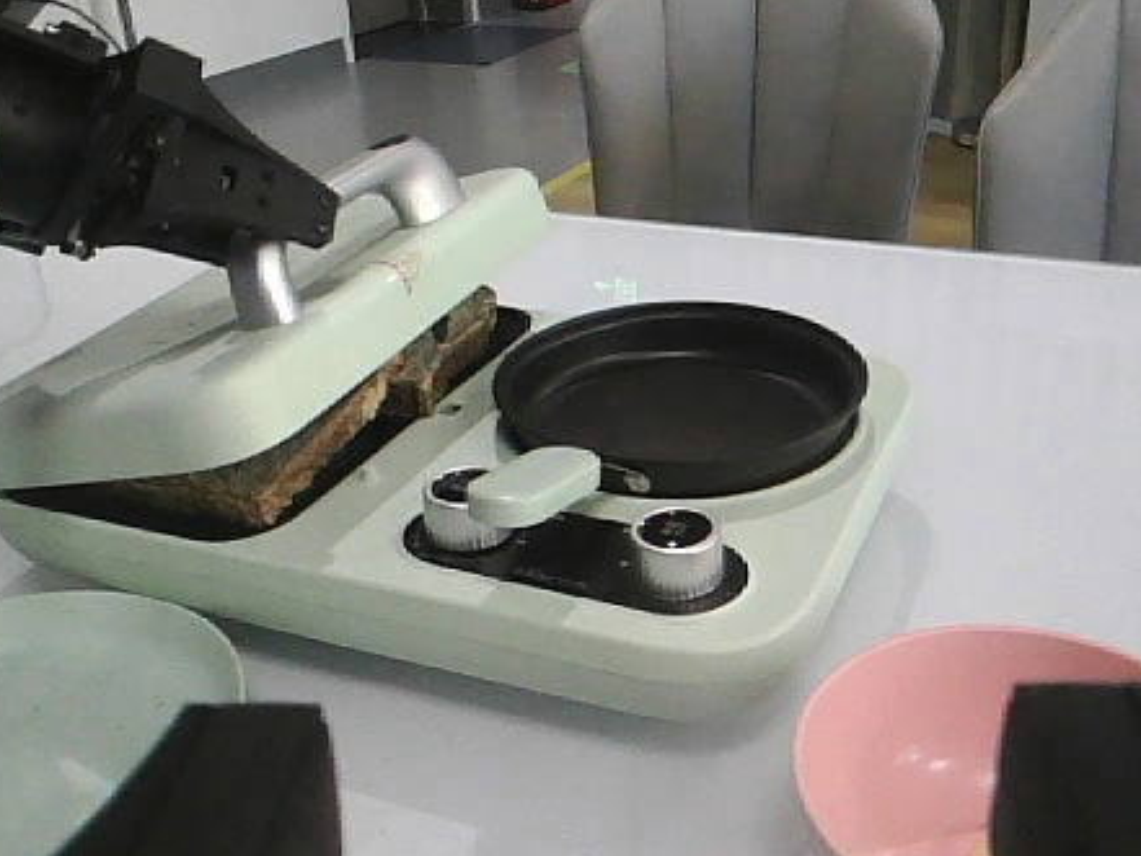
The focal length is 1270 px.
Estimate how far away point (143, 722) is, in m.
0.475
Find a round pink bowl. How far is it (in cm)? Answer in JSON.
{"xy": [899, 727], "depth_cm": 40.6}
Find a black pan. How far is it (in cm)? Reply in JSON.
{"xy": [699, 402], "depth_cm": 58.1}
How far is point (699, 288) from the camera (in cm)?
86.3
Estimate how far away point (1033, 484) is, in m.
0.615
